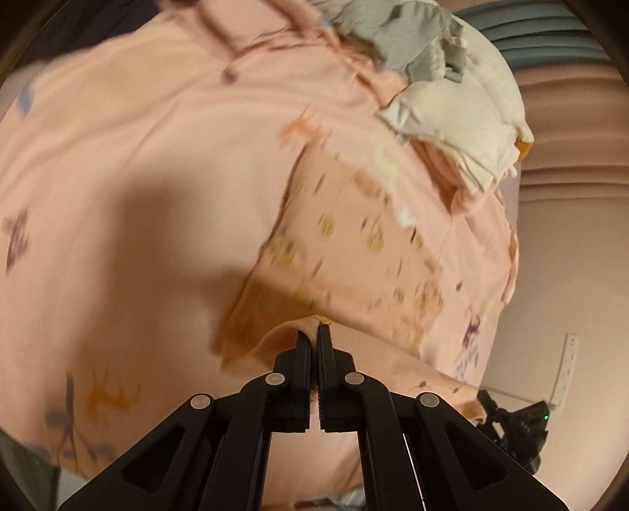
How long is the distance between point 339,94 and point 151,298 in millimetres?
375

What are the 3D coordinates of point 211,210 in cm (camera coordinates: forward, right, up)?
(20.9, -9.4, 5.1)

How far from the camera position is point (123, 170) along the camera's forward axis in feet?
0.508

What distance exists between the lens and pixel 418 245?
1.306ft

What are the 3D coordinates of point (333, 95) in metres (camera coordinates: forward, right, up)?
(0.298, 0.034, 0.256)

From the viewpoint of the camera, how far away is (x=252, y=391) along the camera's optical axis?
0.209 feet

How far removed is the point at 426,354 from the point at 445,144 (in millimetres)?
441

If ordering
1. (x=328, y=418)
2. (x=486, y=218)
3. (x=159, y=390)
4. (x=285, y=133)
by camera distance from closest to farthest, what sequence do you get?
(x=328, y=418)
(x=159, y=390)
(x=285, y=133)
(x=486, y=218)

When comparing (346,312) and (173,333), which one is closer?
(173,333)

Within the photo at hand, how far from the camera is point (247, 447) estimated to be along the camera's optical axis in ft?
0.138

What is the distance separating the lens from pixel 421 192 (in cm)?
42.3

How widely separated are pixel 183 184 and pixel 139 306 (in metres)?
0.118

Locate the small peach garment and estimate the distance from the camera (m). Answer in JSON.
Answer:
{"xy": [346, 244], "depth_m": 0.295}

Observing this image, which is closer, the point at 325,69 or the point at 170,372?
the point at 170,372

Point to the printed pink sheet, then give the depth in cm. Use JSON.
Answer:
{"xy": [157, 157], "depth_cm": 17.4}

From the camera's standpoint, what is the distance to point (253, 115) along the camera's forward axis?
0.746 ft

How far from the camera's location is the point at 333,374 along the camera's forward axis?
0.246 ft

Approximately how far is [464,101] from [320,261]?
19.27 inches

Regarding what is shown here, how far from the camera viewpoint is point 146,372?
16.9cm
